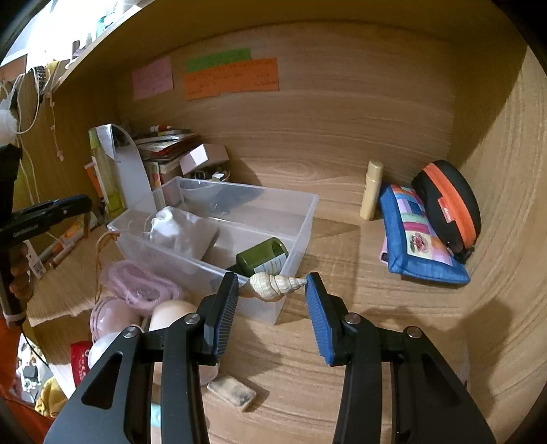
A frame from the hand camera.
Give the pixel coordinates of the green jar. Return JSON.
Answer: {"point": [262, 260]}
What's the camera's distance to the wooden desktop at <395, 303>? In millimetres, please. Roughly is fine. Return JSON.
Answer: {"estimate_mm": 209}
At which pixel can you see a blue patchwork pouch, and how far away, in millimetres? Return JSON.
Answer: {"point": [419, 241], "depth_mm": 205}
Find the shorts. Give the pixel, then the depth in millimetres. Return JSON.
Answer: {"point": null, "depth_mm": null}
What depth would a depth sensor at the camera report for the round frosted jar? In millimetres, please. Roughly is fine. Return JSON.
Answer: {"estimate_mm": null}
